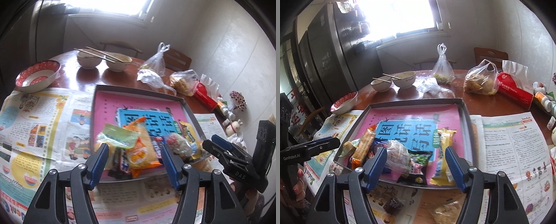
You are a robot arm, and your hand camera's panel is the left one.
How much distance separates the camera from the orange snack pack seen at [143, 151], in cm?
Approximately 16.2 cm.
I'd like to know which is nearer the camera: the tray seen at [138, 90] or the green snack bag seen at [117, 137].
The green snack bag.
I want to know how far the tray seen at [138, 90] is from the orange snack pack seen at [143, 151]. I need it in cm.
Approximately 19.4 cm.
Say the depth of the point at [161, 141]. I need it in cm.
Approximately 21.4 cm.
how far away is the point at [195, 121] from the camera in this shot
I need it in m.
Approximately 0.310 m.
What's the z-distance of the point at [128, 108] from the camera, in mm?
Approximately 276 mm.
